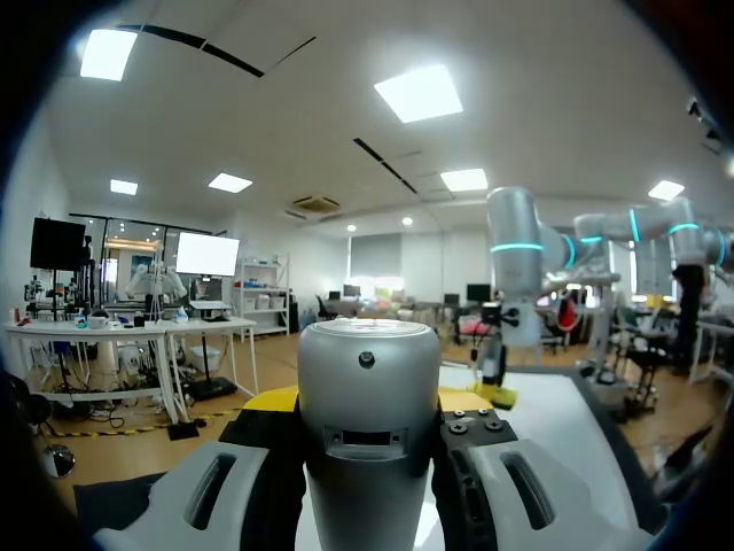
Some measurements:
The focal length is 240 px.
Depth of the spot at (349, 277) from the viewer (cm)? Approximately 604.1 cm.
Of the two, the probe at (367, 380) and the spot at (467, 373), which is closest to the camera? I'd say the probe at (367, 380).
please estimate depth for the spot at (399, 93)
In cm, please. It's about 150.0 cm away.
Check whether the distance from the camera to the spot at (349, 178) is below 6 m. yes
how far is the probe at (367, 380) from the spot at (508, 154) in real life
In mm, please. Around 3180 mm.
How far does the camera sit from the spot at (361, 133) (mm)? Looks like 2221 mm.
